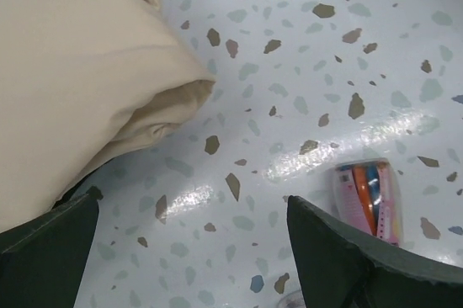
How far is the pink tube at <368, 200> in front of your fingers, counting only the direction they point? About 2 in, forward only.
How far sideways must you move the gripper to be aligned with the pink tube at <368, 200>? Looks like 5 in to the right.
